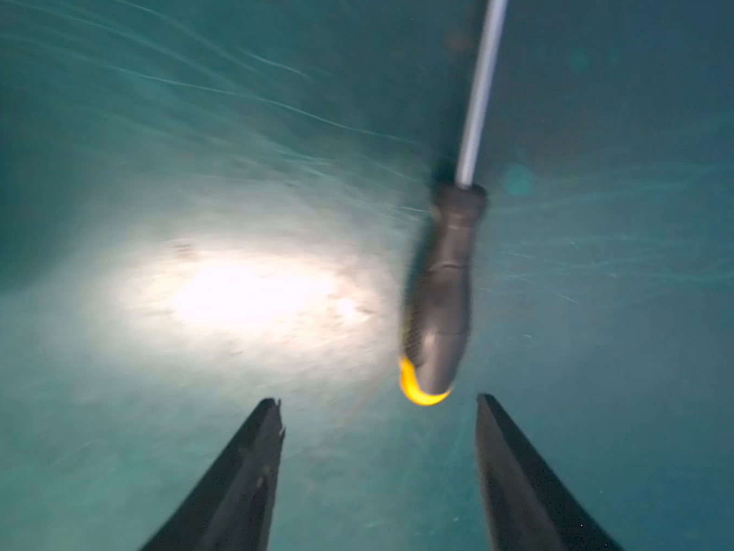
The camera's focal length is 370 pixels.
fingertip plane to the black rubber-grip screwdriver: 0.050 m
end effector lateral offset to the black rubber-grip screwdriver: Right 0.022 m
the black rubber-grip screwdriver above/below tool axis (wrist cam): Up 0.005 m
